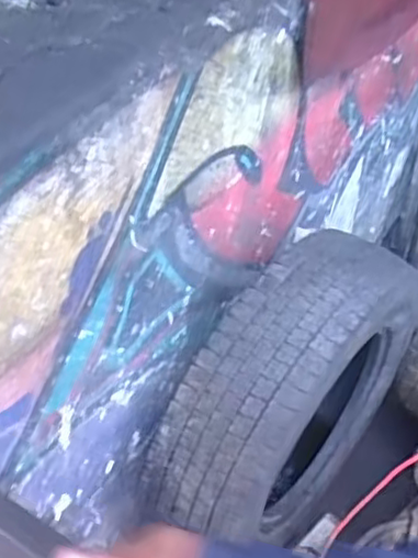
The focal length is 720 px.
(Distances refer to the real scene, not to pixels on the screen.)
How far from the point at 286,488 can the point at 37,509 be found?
0.646 m

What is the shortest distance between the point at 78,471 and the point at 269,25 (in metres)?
0.747

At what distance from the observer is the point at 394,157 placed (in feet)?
6.848

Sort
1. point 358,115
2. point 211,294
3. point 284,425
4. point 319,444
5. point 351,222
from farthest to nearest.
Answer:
point 351,222 > point 358,115 > point 319,444 > point 211,294 > point 284,425

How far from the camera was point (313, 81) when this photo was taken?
1356mm

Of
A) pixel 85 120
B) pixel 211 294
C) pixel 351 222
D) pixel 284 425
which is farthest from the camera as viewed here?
pixel 351 222

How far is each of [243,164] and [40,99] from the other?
487mm

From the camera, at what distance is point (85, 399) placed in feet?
3.439

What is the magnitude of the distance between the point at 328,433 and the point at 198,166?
0.754 m

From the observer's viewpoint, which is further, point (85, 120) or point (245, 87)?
point (245, 87)

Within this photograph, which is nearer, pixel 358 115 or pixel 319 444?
pixel 319 444

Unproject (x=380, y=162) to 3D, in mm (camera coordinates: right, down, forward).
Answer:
(478, -326, 2001)

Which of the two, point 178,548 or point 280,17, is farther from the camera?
point 280,17

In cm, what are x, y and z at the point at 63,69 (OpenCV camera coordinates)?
(-16.0, -22.9, 80.7)

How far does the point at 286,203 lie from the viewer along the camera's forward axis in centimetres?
143.5

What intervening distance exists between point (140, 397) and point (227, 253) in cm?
29.6

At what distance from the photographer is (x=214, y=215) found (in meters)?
1.176

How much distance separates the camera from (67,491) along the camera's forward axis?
1.126 m

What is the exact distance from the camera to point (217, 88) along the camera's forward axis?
1011 millimetres

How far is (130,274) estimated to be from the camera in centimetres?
101.2

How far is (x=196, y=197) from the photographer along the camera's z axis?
108.9cm

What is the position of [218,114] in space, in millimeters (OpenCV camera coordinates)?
(15, -237, 1051)

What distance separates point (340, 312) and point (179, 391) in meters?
0.276
